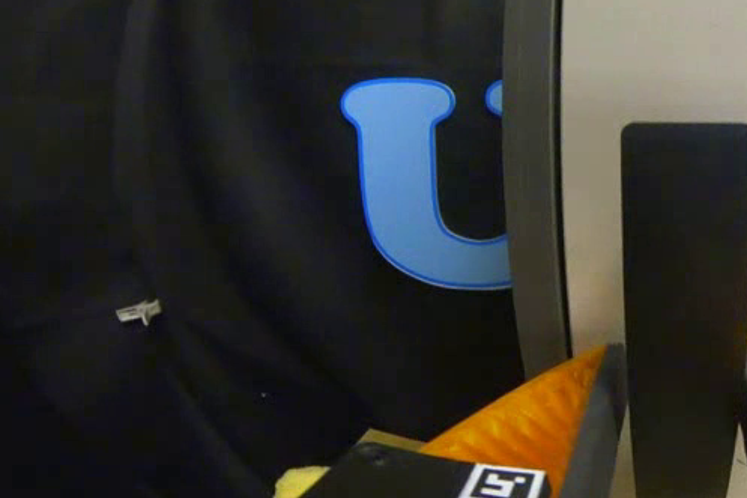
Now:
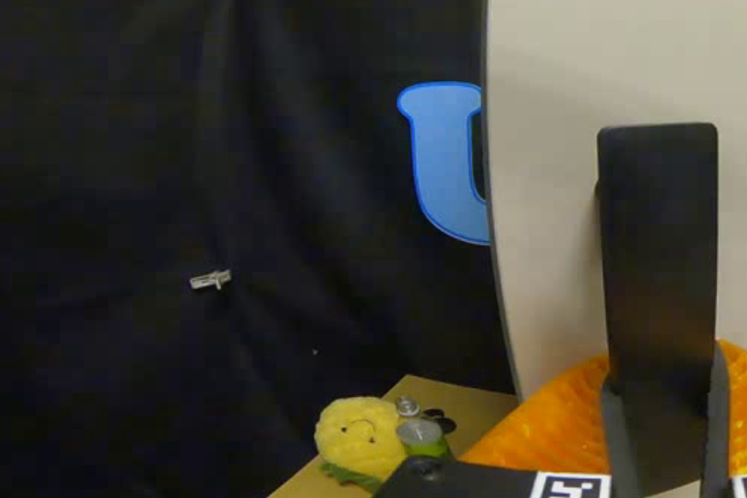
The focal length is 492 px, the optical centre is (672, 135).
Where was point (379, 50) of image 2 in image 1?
[322, 38]
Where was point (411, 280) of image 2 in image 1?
[365, 321]
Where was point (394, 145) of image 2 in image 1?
[339, 155]
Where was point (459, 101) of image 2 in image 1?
[419, 103]
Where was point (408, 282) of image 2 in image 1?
[361, 323]
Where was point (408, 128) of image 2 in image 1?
[355, 135]
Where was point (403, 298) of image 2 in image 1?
[357, 342]
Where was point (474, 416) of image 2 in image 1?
hidden
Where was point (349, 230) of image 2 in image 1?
[289, 260]
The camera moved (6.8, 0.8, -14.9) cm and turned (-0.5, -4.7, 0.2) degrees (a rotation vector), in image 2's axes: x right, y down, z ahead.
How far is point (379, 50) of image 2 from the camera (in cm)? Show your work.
Match in image 1: (322, 38)
Lens distortion: too large to triangulate
Estimated depth ≈ 70.5 cm
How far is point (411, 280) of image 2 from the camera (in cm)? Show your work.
Match in image 1: (365, 321)
Lens distortion: too large to triangulate
Estimated depth ≈ 71.5 cm
